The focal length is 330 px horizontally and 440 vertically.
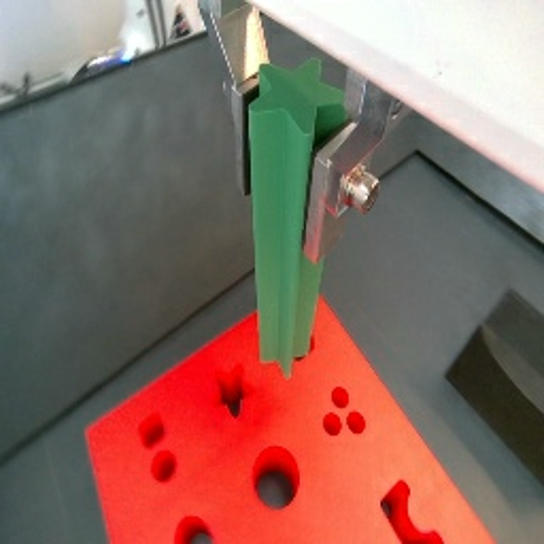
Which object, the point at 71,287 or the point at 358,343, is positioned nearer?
the point at 71,287

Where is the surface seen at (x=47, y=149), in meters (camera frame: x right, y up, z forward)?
(-0.205, 0.088, 0.310)

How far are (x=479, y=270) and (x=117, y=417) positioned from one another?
0.436 m

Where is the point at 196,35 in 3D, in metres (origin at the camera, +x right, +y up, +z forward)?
(-0.078, 0.203, 0.373)

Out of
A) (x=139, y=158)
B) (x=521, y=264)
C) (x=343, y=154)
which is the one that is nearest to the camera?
(x=343, y=154)

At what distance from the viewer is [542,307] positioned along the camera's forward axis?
0.399m

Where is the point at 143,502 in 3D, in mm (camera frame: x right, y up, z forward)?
(-91, -128, 247)

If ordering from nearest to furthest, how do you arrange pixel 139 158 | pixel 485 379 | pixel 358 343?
1. pixel 485 379
2. pixel 139 158
3. pixel 358 343

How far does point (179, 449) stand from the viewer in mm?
266

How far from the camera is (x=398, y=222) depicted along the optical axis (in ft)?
1.537

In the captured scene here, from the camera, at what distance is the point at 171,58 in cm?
35.9

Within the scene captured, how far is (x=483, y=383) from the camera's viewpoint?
0.315 meters

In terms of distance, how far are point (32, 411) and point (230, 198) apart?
258mm

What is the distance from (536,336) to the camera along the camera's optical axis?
35.1 cm

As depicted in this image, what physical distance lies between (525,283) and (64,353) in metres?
0.535

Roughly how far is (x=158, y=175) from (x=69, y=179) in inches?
3.33

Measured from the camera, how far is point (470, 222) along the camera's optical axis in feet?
1.542

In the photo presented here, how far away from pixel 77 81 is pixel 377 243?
1.227 feet

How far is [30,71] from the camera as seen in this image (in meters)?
0.671

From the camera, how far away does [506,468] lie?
0.308m

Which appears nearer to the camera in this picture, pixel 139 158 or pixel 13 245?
pixel 13 245

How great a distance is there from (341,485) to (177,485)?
0.411 feet

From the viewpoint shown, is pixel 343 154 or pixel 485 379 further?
pixel 485 379
